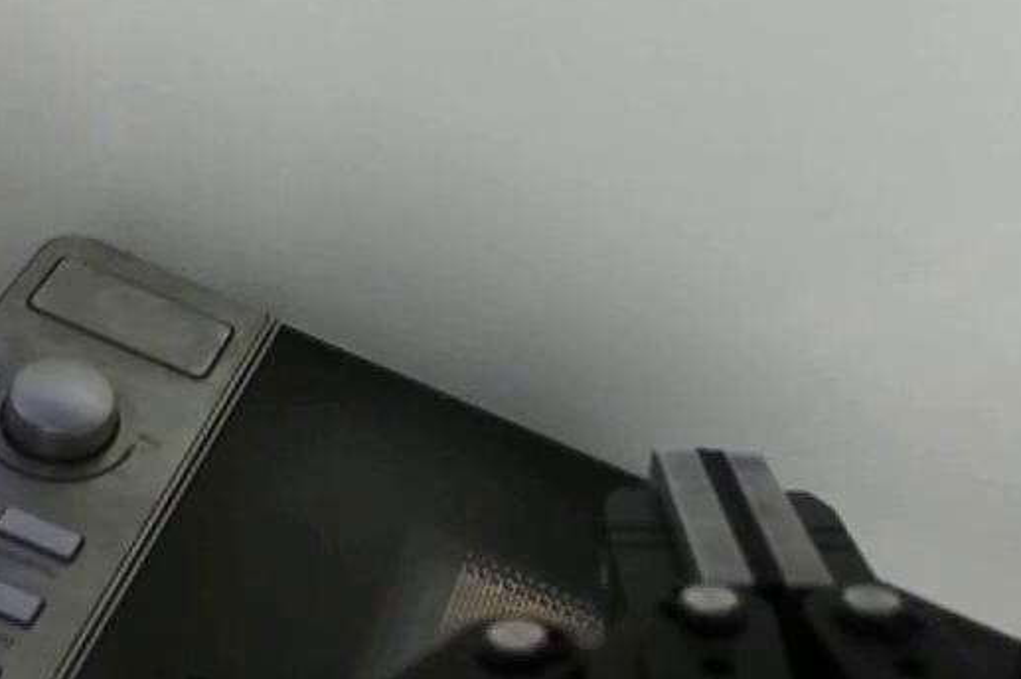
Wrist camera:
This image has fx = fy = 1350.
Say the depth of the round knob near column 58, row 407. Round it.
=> The round knob near column 58, row 407 sits about 15 in away.
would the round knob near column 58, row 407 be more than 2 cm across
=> yep
